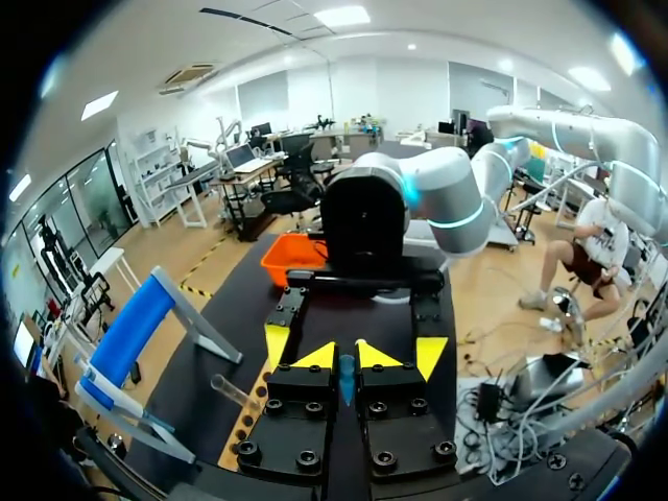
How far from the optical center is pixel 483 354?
1.11m

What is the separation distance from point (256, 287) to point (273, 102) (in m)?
5.57

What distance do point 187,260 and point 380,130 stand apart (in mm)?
3777

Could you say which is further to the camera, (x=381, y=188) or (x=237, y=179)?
(x=237, y=179)

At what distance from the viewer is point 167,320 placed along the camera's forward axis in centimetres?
143.5

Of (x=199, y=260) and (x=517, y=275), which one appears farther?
(x=199, y=260)

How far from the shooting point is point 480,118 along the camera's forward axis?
134.34 inches

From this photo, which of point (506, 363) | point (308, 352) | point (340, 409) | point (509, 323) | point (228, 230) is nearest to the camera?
point (340, 409)

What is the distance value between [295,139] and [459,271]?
127.57 inches

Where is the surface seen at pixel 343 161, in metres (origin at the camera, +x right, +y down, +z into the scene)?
(-0.020, -1.699, 3.493)

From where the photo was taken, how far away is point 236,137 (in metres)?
4.29

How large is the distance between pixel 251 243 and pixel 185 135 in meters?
3.74

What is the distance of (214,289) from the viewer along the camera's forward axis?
5.628 feet

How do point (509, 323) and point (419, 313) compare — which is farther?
point (509, 323)

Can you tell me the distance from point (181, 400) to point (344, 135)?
388.7cm

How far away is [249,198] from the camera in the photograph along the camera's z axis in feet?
8.00

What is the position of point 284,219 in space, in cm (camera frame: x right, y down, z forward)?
(-73.1, -50.4, 257.7)

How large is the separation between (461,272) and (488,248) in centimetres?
54.7

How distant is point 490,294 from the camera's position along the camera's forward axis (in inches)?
57.64

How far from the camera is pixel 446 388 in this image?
360mm

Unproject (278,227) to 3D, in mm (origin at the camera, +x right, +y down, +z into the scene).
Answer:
(-768, -396, 2450)

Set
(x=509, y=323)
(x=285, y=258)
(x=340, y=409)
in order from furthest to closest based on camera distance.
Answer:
1. (x=509, y=323)
2. (x=285, y=258)
3. (x=340, y=409)

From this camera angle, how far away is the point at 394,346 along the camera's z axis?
1.501ft
